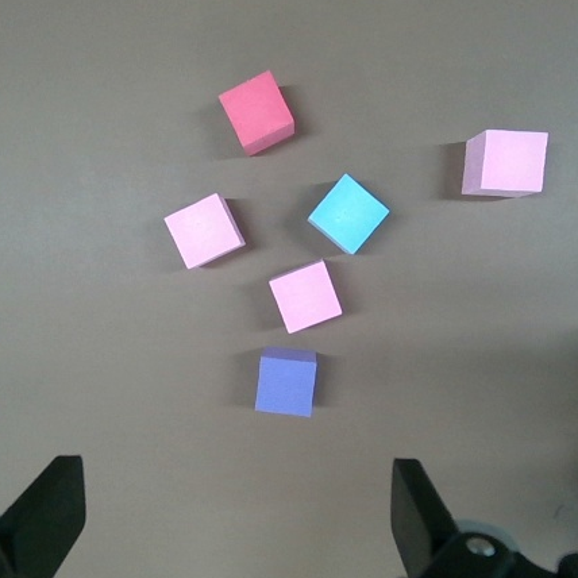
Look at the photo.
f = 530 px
Splitting the image with a vertical line between the blue block seen at (349, 214) and the pink cube seen at (204, 231), is the pink cube seen at (204, 231) in the right or left part? Answer: Left.
Shifting my gaze from the blue block seen at (349, 214) to the pink block seen at (261, 119) in this shot, do my eyes move left or right? Answer: Left.
